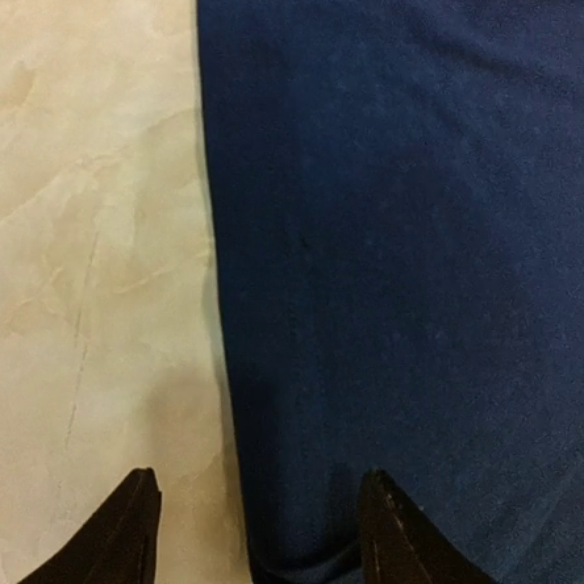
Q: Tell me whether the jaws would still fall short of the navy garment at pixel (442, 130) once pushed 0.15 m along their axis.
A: No.
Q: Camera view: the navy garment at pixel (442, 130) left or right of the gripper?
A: Right.
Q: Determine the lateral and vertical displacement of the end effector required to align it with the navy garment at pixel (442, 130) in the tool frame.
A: Right: 0.060 m, then up: 0.070 m.
